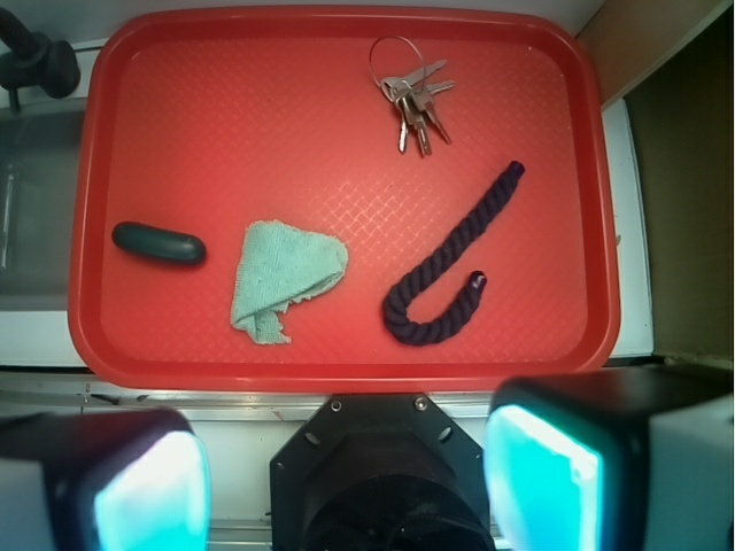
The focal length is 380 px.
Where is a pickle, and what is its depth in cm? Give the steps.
Position in the image: (159, 243)
Edge pixels: (112, 233), (204, 255)
Span in the image = √((204 − 112)² + (255 − 233)²) = 95 px
Physical span ≈ 7.3 cm
Depth = focal length × physical span ÷ span in the image = 380 × 7.3 ÷ 95 = 29.2 cm
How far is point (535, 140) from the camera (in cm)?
29.7
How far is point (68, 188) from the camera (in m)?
0.303
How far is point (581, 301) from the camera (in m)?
0.289
